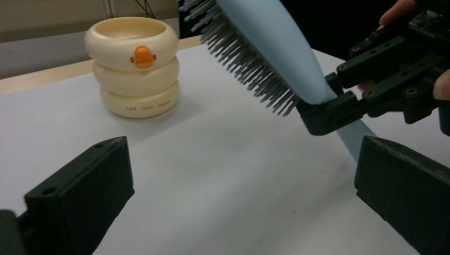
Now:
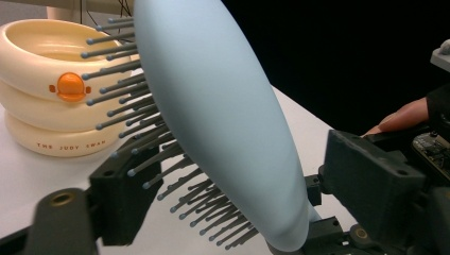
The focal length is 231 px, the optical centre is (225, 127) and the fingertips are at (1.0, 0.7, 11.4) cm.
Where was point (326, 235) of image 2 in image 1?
[344, 102]
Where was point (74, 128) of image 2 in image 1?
[149, 91]
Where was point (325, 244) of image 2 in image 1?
[345, 109]
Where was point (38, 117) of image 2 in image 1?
[125, 86]
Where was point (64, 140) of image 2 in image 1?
[143, 102]
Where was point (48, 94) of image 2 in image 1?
[129, 65]
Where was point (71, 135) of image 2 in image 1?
[147, 98]
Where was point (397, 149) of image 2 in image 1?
[397, 35]
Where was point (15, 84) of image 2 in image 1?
[107, 63]
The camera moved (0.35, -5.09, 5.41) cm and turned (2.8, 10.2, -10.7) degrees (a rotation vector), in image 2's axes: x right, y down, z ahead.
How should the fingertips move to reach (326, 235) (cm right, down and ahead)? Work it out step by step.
In image 1: (344, 102)
Lens distortion: small
With the camera's turn undone = (344, 102) rotated by (-2.8, -10.2, 10.7) degrees = (297, 132)
Shift in y = 132 - 235 = -103 px
Pixels from centre = 132 - 127 = 5 px
Depth = (focal length * move down - pixels from centre * move ahead) / shift = (231 * (-5.09) - 5 * 5.41) / (-103) = (-1175.79 - 27.05) / (-103) = -1202.84 / (-103) = 11.7 cm
Right of the camera = (x - centre x) * depth / focal length = (326 - 225) * 11.7 / 231 = 5.1 cm
Down from the camera = (y - centre y) * depth / focal length = (235 - 127) * 11.7 / 231 = 5.5 cm
Offset = (right, down, depth) - fingertips = (5.1, 5.5, 11.7) - (1.0, 0.7, 11.4) = (4.1, 4.8, 0.3) cm
Between the fingers? no
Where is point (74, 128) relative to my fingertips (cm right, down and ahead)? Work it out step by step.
In image 1: (149, 91)
Lens distortion: small
With the camera's turn undone = (149, 91) rotated by (-2.8, -10.2, 10.7) degrees = (109, 82)
Shift in y = 82 - 128 = -46 px
Pixels from centre = 82 - 127 = -45 px
Depth = (focal length * move down - pixels from centre * move ahead) / shift = (231 * (-5.09) - (-45) * 5.41) / (-46) = (-1175.79 - (-243.45)) / (-46) = -932.34 / (-46) = 20.3 cm
Right of the camera = (x - centre x) * depth / focal length = (74 - 225) * 20.3 / 231 = -13.3 cm
Down from the camera = (y - centre y) * depth / focal length = (128 - 127) * 20.3 / 231 = 0.1 cm
Offset = (right, down, depth) - fingertips = (-13.3, 0.1, 20.3) - (1.0, 0.7, 11.4) = (-14.3, -0.6, 8.9) cm
Between the fingers? no
